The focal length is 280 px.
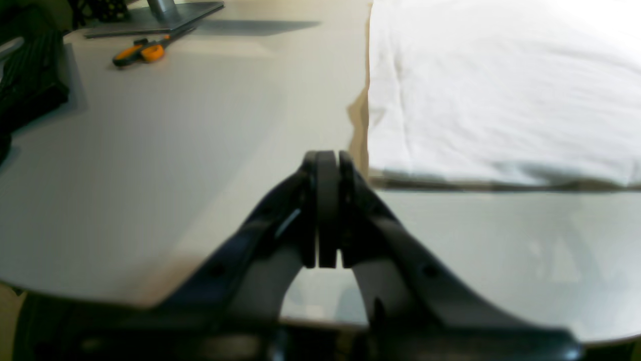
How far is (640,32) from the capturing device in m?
0.294

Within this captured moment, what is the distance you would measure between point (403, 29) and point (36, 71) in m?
0.530

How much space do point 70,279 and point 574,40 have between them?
0.514 metres

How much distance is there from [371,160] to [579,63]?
251 mm

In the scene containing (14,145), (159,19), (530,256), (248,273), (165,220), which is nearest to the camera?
(248,273)

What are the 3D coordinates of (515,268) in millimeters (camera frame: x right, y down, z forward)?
(101, 45, 138)

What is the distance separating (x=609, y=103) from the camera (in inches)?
8.43

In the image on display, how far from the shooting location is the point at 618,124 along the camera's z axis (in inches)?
7.69

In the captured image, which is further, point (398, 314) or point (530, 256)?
point (530, 256)

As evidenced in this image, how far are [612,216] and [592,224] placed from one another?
0.014m

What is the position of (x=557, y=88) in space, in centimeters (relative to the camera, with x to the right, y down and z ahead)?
(21.1, -8.2, 23.8)

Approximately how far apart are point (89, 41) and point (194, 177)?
0.666 metres

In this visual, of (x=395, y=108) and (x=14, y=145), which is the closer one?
(x=395, y=108)

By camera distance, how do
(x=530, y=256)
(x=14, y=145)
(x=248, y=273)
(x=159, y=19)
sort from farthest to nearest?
1. (x=159, y=19)
2. (x=14, y=145)
3. (x=530, y=256)
4. (x=248, y=273)

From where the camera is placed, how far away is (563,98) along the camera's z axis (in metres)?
0.226

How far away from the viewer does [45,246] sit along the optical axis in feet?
0.682

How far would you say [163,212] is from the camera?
210 millimetres

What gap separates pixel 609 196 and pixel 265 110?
278mm

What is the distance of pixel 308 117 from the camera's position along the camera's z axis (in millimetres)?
268

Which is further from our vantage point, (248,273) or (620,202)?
(620,202)

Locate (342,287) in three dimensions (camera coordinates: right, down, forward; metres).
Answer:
(0.012, 0.058, 0.147)

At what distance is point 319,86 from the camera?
1.011 feet

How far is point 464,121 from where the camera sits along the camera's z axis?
217 mm
